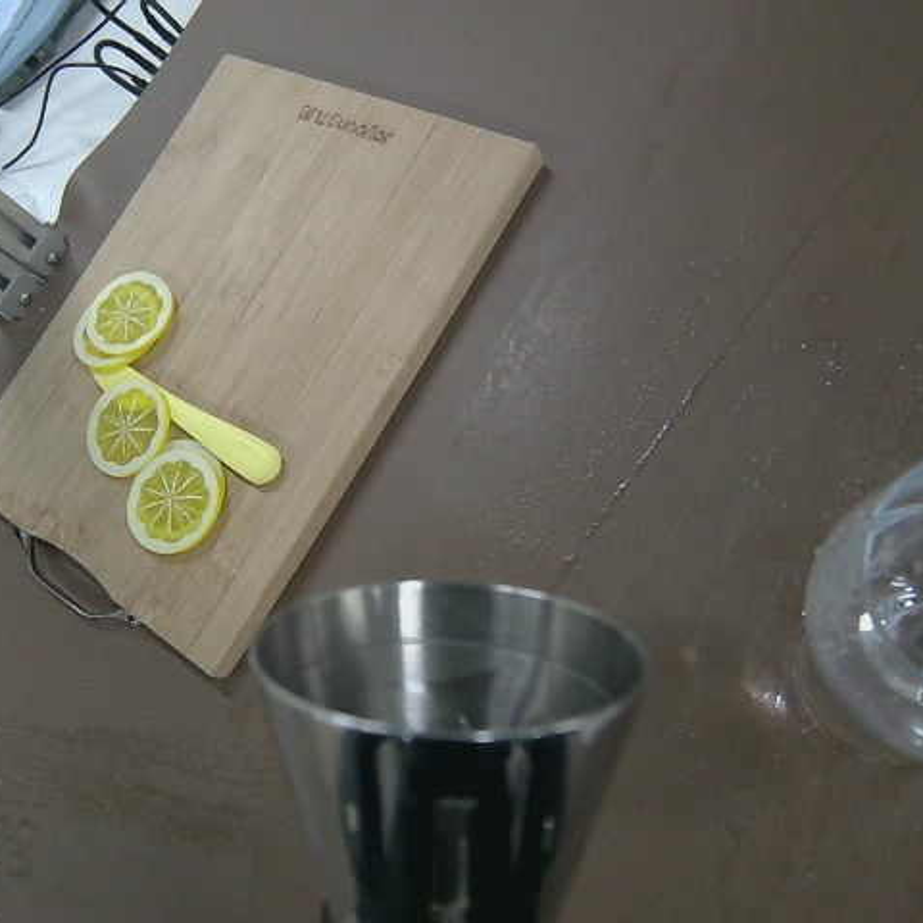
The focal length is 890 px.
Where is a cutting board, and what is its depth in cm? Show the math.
Location: (320, 222)
Edge pixels: (90, 574), (386, 100)
Span in the image = √((386 − 90)² + (574 − 100)²) = 559 px
Actual span ≈ 32.2 cm
Distance = focal length × actual span ÷ span in the image = 890 × 32.2 ÷ 559 = 51.3 cm
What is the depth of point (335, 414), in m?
0.472
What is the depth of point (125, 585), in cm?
48.7
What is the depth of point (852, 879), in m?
0.340
